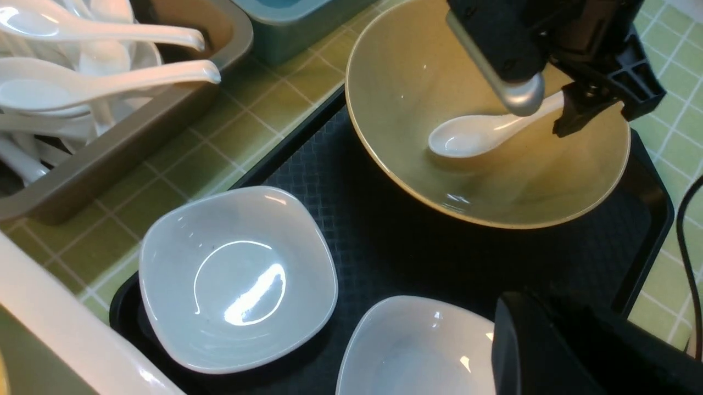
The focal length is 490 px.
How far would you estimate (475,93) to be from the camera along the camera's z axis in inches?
18.36

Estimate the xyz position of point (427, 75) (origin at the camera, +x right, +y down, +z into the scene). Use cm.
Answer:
(6.8, -11.8, 45.6)

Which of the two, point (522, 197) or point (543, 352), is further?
point (522, 197)

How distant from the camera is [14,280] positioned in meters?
0.213

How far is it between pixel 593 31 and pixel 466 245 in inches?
7.38

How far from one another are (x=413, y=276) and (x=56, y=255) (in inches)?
10.65

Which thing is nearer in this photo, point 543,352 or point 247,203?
point 543,352

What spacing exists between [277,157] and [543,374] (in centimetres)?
35.6

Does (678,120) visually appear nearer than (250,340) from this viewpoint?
No

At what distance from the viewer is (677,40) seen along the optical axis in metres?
0.571

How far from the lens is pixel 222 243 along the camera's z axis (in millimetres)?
380

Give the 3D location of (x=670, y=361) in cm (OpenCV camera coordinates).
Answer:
(5.6, 2.8, 8.7)

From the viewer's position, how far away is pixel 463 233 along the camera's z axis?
1.352 feet

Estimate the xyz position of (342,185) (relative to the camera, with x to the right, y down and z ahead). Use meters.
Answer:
(-0.009, -0.016, 0.422)

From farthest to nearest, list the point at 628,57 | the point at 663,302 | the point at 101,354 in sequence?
1. the point at 663,302
2. the point at 628,57
3. the point at 101,354

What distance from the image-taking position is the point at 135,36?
15.26 inches

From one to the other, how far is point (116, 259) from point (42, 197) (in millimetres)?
98

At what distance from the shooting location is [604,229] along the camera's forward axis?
1.413ft

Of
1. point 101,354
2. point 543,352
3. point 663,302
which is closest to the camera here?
point 543,352

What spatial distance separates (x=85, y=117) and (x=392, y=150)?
23.5 cm

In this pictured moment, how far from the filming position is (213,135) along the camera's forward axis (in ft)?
1.452

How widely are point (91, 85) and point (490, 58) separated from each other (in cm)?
27.6

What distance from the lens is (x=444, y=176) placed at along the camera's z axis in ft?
1.440
